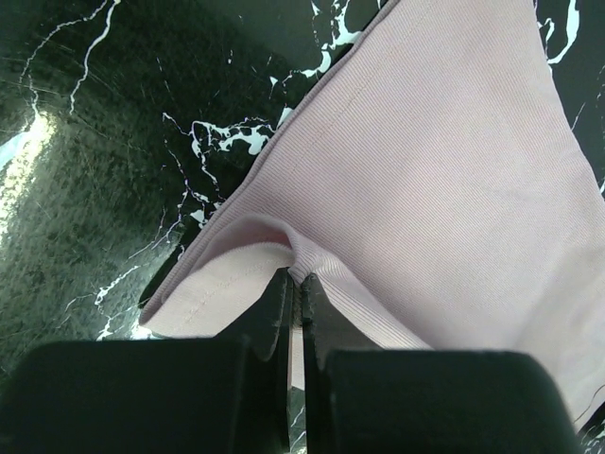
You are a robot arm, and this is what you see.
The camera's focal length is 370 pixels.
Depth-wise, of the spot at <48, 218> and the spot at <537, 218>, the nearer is the spot at <48, 218>.
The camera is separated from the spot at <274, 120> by 7.2 in.
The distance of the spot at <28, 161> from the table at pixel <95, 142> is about 1.0 in.
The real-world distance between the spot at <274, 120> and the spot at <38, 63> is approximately 3.8 in.
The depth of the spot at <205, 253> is 7.2 in.
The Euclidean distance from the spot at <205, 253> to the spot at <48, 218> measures 2.7 in.
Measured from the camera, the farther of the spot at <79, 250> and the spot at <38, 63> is the spot at <79, 250>.
